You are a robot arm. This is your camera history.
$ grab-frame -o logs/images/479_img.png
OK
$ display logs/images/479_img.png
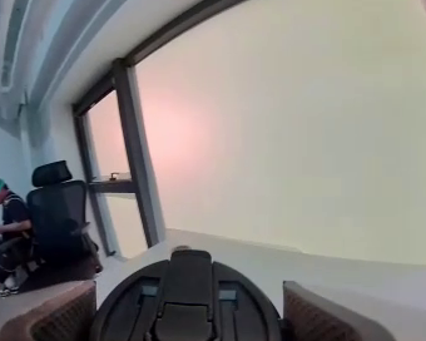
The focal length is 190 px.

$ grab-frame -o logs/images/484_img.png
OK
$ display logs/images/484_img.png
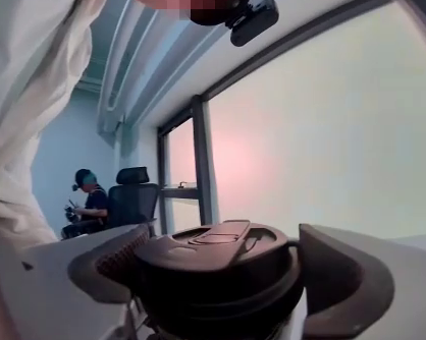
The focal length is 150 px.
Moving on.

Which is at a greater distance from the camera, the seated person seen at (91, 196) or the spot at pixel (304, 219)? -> The seated person seen at (91, 196)
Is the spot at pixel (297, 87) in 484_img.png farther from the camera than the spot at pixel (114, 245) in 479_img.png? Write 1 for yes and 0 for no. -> 0
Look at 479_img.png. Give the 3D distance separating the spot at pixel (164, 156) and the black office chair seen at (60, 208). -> 918 mm
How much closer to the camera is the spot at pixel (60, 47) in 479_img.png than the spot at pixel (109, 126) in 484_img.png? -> 1205 mm
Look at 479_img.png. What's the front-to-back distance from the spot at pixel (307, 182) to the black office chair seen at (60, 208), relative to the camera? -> 363 mm
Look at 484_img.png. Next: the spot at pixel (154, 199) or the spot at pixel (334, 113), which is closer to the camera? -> The spot at pixel (334, 113)
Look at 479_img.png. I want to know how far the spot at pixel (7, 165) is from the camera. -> 1623 mm
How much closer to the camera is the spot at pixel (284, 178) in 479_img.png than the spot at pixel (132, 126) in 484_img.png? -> 1454 mm
